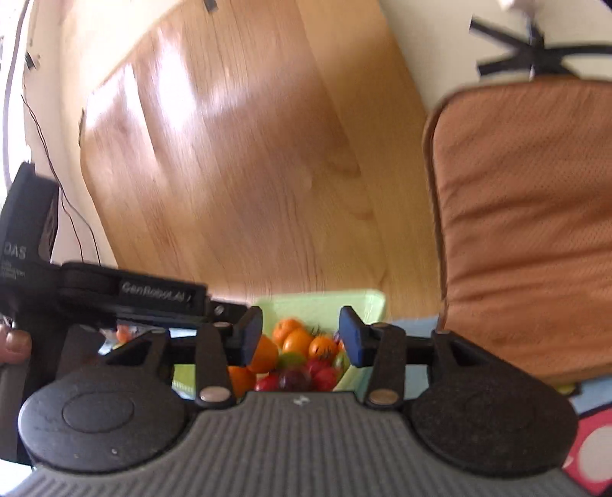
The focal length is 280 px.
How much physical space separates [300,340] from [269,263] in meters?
0.168

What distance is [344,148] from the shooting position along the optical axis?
0.983ft

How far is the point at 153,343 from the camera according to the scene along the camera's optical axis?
0.253 feet

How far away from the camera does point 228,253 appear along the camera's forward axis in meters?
0.442

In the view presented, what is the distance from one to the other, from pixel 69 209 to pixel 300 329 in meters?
0.803

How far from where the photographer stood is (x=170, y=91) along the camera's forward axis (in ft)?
1.240

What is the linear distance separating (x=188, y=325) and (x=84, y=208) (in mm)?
777

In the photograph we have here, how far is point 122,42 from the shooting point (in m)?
0.411

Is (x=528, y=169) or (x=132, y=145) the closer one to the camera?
(x=528, y=169)

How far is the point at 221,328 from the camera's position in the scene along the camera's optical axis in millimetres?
95

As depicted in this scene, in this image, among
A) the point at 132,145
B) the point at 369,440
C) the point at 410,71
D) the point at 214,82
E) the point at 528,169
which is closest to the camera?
the point at 369,440

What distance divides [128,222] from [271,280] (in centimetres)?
38.2

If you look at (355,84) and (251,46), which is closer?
(355,84)

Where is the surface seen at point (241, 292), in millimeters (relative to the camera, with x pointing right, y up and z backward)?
(-94, -78, -462)

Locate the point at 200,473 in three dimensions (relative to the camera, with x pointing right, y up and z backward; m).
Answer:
(-0.016, -0.037, -0.033)

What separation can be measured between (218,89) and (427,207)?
0.303 metres

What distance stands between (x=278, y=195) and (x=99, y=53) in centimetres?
63.6

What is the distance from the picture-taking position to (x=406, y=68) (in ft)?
0.755

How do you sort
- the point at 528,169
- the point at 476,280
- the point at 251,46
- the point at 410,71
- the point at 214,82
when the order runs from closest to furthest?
1. the point at 528,169
2. the point at 410,71
3. the point at 476,280
4. the point at 251,46
5. the point at 214,82

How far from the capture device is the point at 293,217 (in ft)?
1.205

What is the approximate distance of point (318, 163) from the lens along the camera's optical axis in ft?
1.046

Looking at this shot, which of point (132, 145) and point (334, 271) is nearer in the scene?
point (334, 271)

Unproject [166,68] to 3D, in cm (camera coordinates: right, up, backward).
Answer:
(-21.7, 29.1, -36.8)
